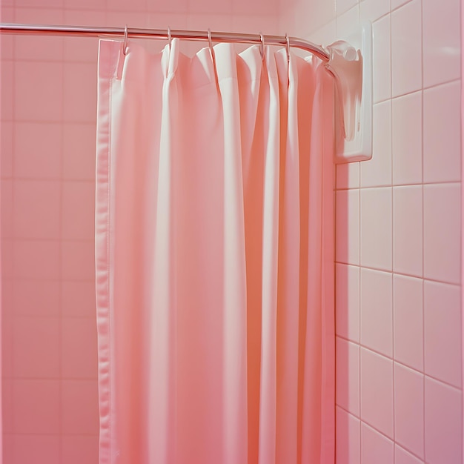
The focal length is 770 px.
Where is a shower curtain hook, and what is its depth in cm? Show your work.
Position in the image: (287, 47)
Edge pixels: (287, 33), (287, 63)
Size in the image = 63 - 33 = 30 px
Physical size ≈ 4.4 cm
Depth = focal length * physical size / size in the image = 770 * 4.4 / 30 = 112.9 cm
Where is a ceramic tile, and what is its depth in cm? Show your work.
Position in the image: (442, 331)
Edge pixels: (439, 283), (445, 381)
Size in the image = sqrt((445 - 439)^2 + (381 - 283)^2) = 98 px
Physical size ≈ 12.6 cm
Depth = focal length * physical size / size in the image = 770 * 12.6 / 98 = 99.0 cm
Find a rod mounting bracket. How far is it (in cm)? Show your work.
Position in the image: (353, 95)
Edge pixels: (350, 161), (362, 24)
Size in the image = sqrt((362 - 350)^2 + (161 - 24)^2) = 138 px
Physical size ≈ 21.0 cm
Depth = focal length * physical size / size in the image = 770 * 21.0 / 138 = 117.2 cm
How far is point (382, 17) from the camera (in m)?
1.106
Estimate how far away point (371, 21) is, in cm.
113.2
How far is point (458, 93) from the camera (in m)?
0.956
